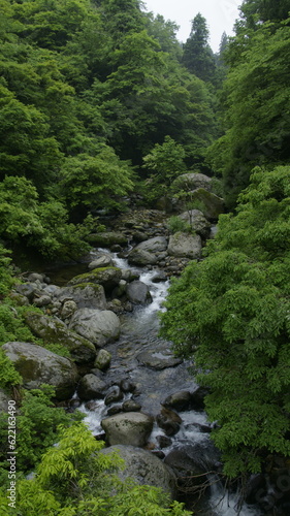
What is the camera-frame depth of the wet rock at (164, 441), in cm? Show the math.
Edge pixels: (160, 435), (165, 448)
Physical size across the line of sight ~ 28.0 cm
Size in the image = sqrt((165 - 160)**2 + (448 - 435)**2) = 14 px
Focal length ~ 310 px
Distance from the camera = focal length * physical size / size in the image = 310 * 28.0 / 14 = 620.0 cm
